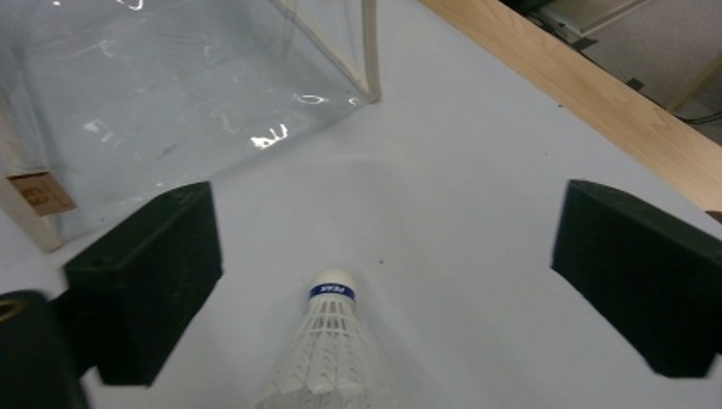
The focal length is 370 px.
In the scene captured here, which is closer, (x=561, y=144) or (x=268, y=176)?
(x=268, y=176)

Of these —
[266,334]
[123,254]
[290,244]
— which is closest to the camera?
[123,254]

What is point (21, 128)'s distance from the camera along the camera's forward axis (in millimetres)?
267

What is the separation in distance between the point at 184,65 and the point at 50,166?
0.126m

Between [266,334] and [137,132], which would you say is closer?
[266,334]

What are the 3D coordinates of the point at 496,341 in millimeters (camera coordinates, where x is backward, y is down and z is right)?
(-206, 76, 77)

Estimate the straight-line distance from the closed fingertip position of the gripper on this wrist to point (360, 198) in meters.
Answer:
0.139

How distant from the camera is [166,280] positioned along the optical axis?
0.071 m

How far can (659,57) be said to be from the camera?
1.376 meters

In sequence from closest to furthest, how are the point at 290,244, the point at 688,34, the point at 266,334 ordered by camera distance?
the point at 266,334
the point at 290,244
the point at 688,34

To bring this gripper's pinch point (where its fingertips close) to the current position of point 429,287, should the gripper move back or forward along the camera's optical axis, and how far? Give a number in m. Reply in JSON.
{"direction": "forward", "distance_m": 0.109}

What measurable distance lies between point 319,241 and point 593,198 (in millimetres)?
173

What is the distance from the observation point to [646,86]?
4.245 ft

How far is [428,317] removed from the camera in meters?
0.212

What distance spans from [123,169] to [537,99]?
12.57 inches

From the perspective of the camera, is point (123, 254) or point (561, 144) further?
point (561, 144)

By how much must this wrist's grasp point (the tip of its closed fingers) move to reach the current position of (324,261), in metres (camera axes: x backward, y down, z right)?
(-0.115, 0.026, -0.031)

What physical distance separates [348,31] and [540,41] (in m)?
0.197

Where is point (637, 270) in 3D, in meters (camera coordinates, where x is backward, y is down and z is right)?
(-0.072, 0.013, 0.055)

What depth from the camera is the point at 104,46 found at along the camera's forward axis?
32.1 cm

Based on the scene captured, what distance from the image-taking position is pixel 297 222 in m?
0.240

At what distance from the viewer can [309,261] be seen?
0.227 m

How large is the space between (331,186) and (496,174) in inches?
4.63

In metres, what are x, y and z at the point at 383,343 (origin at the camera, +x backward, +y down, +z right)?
(-0.204, 0.076, 0.014)

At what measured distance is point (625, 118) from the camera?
0.319 meters

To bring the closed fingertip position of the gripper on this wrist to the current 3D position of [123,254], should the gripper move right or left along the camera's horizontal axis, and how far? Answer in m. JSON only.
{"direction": "left", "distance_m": 0.049}

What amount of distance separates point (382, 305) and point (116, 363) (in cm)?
16.3
